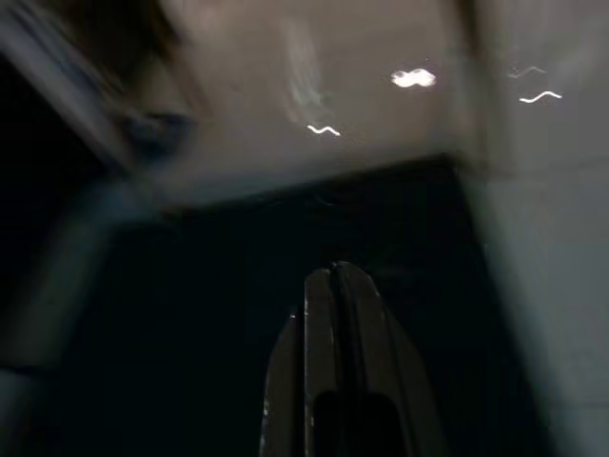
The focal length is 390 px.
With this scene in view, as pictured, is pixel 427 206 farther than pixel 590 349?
Yes

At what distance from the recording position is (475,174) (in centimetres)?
99.1

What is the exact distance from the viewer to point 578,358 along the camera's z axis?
70.8 centimetres

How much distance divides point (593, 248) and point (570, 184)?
0.561ft

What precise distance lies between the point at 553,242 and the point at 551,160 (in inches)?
9.32

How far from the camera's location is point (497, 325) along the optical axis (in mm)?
769

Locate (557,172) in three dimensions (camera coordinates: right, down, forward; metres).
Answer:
(0.599, -0.125, 0.917)

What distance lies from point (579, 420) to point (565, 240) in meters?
0.353

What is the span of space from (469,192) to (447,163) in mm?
119

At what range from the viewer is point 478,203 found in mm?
938

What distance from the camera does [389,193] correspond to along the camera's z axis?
1038 millimetres

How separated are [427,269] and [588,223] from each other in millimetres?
350

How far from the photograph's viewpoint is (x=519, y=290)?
795 mm

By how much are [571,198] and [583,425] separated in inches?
18.50

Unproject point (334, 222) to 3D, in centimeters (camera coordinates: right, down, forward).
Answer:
(7.9, -0.8, 104.3)

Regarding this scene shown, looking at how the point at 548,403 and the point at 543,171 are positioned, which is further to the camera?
the point at 543,171

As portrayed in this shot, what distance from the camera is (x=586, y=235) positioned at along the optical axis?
81.5 centimetres

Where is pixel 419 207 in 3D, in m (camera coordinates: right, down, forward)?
(0.289, -0.046, 0.982)

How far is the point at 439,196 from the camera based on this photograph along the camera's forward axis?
98.2cm

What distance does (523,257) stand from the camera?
82.8 cm
